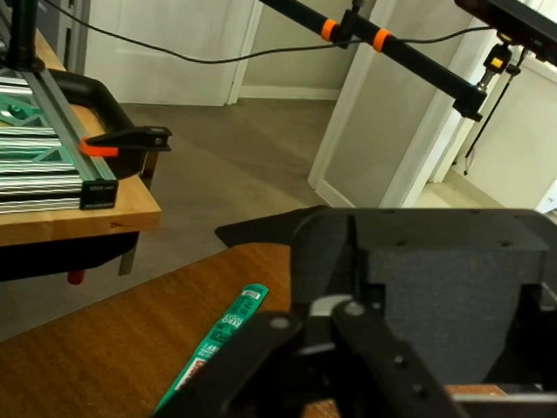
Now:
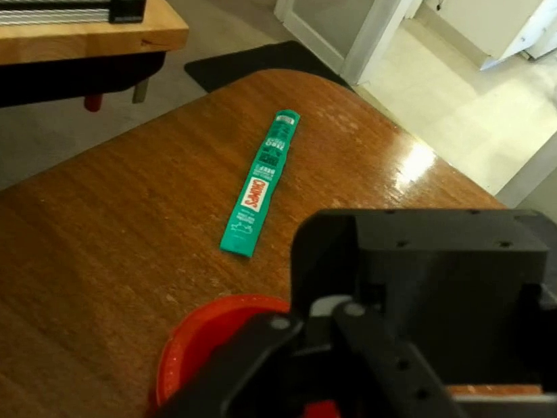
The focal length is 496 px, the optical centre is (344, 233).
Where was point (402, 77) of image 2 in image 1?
hidden
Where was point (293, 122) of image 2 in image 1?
[258, 297]
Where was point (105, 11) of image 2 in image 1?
[77, 200]
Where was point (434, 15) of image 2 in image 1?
[461, 179]
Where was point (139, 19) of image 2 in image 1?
[110, 205]
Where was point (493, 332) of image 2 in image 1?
moved
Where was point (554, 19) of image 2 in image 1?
out of view
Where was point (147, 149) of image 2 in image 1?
[93, 327]
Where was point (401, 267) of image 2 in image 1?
moved
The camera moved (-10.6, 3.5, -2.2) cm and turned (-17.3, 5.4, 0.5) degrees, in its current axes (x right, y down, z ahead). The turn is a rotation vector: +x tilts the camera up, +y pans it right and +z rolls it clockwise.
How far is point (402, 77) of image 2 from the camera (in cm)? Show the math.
In image 1: hidden, so can't triangulate
Depth by eye ≈ 285.1 cm
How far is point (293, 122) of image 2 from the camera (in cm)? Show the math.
In image 1: (258, 297)
Lens distortion: small
Without the rotation = (258, 297) rotated by (17.3, -5.4, -0.5) degrees = (208, 147)
Shift in x = 208 - 293 = -85 px
Pixels from centre = 208 - 344 = -136 px
Depth = (focal length × move right - pixels from centre × move ahead) / shift = (496 × (-10.6) - (-136) × (-2.2)) / (-85) = (-5257.6 - 299.2) / (-85) = -5556.8 / (-85) = 65.4 cm
